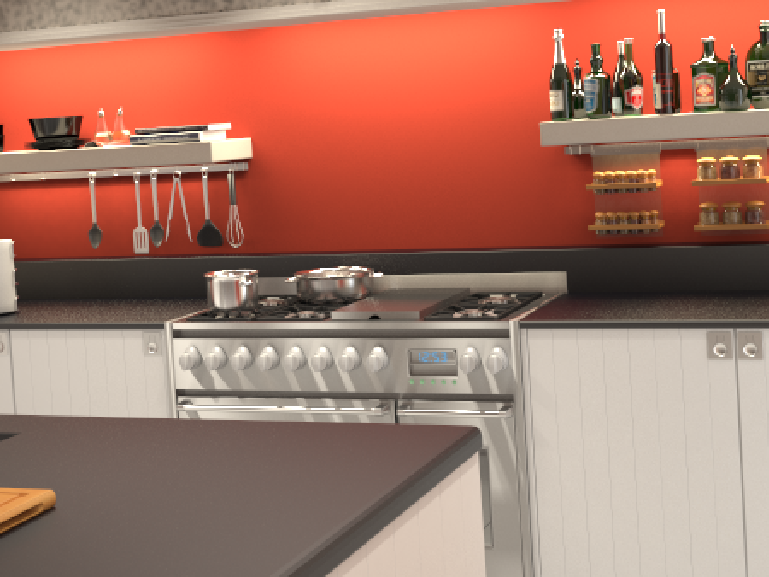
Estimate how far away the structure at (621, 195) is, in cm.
552.2
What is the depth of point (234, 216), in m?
6.174
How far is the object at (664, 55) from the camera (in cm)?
529.6
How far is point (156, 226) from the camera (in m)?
6.339
